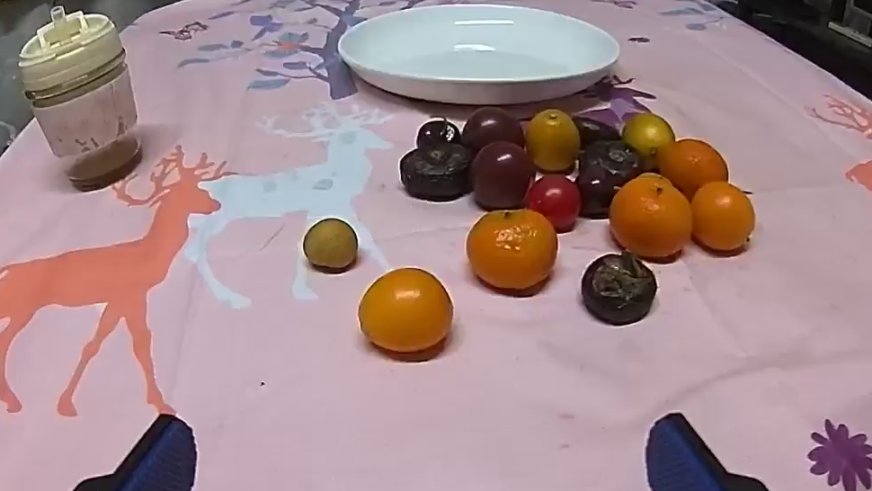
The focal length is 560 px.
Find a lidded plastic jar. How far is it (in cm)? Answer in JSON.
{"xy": [77, 97], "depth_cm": 31.9}
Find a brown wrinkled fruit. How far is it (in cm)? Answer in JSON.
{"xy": [620, 286], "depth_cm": 24.0}
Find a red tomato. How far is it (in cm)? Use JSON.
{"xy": [554, 200], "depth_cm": 29.1}
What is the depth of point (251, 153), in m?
0.38
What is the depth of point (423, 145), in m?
0.36
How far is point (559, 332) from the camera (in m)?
0.24
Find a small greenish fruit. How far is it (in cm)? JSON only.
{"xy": [333, 243], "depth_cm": 27.4}
